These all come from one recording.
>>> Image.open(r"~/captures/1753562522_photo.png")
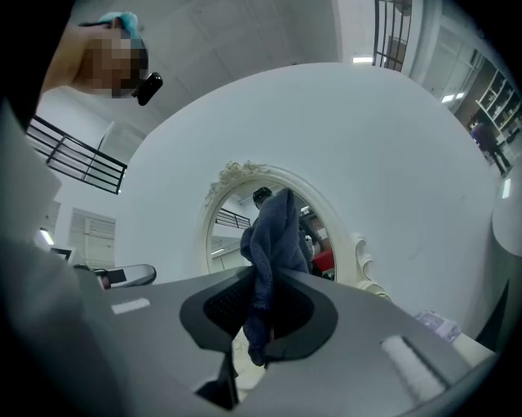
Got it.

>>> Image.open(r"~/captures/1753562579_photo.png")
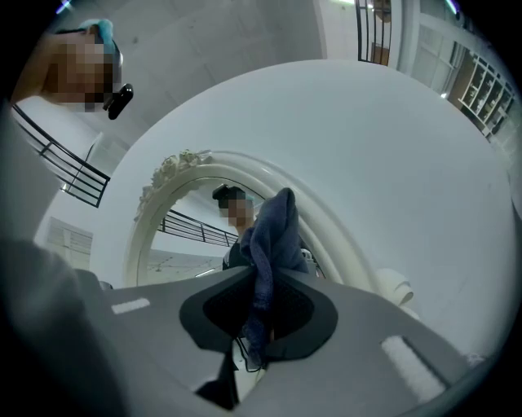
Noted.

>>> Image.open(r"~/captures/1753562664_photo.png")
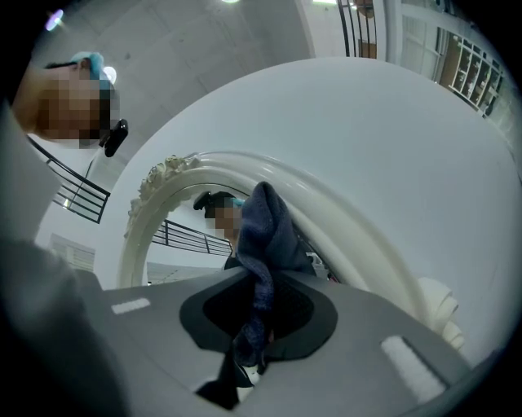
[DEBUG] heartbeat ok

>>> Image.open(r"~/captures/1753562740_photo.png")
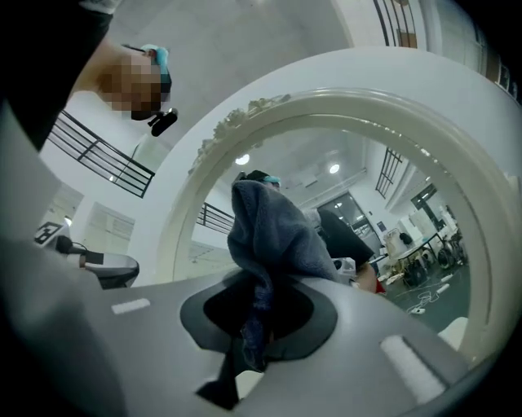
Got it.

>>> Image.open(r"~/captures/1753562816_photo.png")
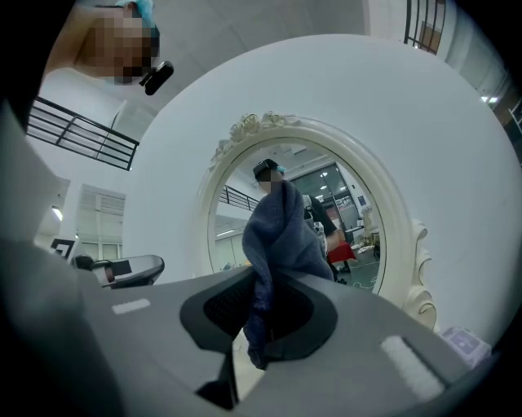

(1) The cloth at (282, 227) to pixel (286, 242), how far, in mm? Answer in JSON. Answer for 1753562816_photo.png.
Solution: {"estimate_mm": 13}
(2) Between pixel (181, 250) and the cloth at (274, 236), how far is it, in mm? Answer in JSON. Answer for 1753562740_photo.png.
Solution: {"estimate_mm": 255}
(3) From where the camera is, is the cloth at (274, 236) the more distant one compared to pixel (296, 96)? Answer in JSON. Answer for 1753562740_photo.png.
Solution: {"estimate": false}
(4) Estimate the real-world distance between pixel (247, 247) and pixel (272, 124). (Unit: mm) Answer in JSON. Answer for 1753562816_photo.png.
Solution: {"estimate_mm": 320}
